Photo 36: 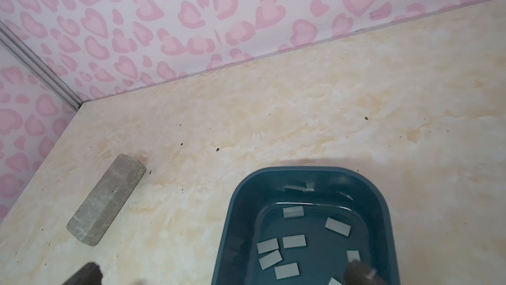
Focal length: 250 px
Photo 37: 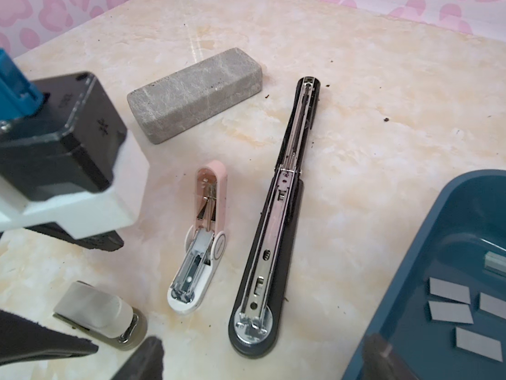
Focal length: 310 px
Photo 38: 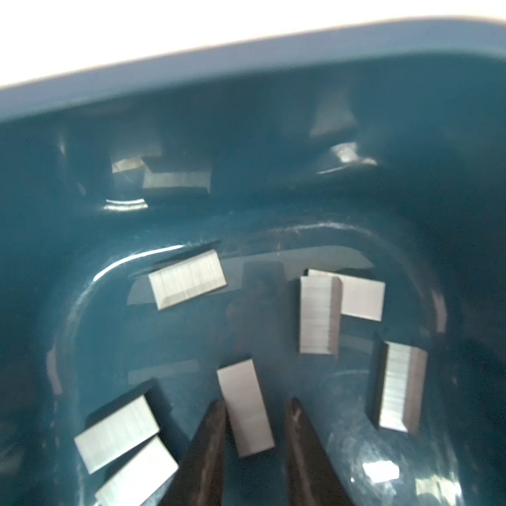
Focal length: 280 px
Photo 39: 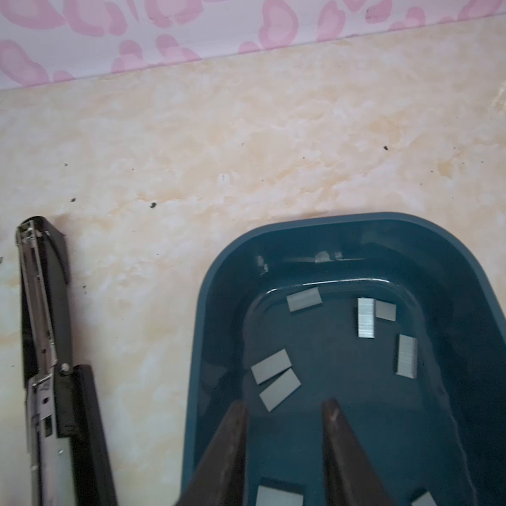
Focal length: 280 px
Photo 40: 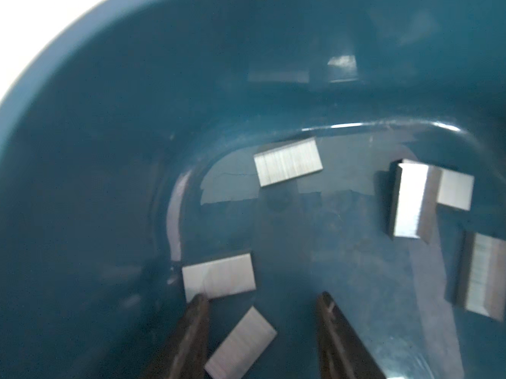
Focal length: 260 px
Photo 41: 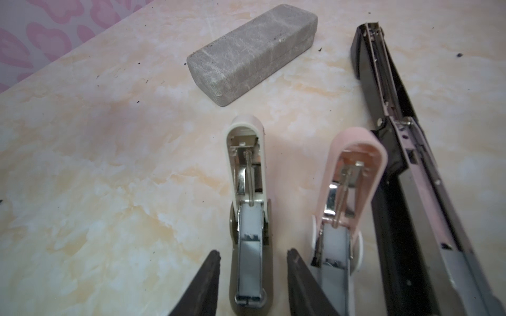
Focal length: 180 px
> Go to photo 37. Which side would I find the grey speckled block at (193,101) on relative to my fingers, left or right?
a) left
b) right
a
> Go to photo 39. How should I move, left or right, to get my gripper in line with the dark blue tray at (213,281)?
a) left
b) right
a
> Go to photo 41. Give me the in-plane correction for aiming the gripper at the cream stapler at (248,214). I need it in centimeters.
0.1 cm to the left, then 0.4 cm up
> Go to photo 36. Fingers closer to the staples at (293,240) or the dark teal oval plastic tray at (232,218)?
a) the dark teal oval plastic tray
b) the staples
a
